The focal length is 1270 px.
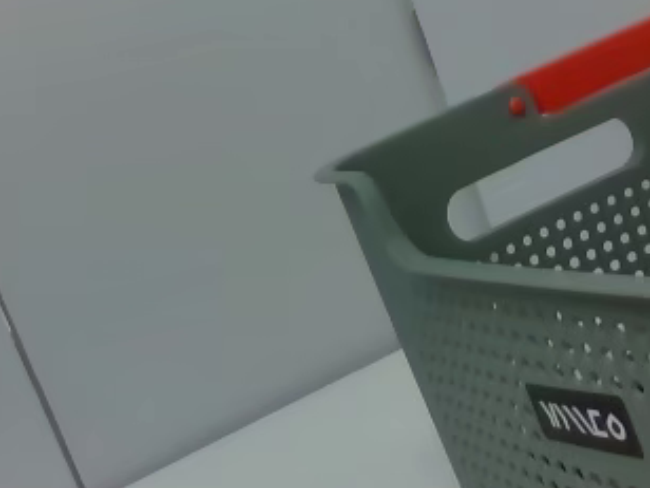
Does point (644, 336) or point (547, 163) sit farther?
point (547, 163)

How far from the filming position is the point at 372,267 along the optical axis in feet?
1.832

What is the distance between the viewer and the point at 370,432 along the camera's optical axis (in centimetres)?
81.4

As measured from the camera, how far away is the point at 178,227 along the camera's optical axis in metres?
0.908

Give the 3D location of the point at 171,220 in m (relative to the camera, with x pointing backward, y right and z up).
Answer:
(-0.906, -0.109, 0.017)

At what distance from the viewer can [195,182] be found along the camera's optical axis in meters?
0.910

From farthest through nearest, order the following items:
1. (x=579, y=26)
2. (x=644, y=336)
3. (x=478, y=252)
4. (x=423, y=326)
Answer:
(x=579, y=26) → (x=478, y=252) → (x=423, y=326) → (x=644, y=336)

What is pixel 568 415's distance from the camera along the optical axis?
454 millimetres

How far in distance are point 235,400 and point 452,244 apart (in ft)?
1.161

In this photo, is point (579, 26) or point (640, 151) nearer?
point (640, 151)

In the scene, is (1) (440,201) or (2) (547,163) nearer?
(1) (440,201)

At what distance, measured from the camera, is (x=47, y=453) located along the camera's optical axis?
886 millimetres

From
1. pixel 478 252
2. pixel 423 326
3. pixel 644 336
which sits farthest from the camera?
pixel 478 252

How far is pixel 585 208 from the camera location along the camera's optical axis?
25.62 inches

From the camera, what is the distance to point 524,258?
0.638 meters

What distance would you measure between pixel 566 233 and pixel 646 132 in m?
0.067

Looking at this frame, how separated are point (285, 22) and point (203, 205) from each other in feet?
0.480

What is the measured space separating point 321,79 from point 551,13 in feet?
0.587

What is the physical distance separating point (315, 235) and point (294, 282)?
3.8cm

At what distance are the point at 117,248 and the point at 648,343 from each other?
55.9cm

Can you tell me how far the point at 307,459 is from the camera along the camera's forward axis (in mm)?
810

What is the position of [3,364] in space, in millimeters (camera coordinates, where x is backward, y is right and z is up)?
(-871, -222, -83)

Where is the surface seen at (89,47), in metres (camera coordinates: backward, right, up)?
(-0.875, -0.163, 0.136)
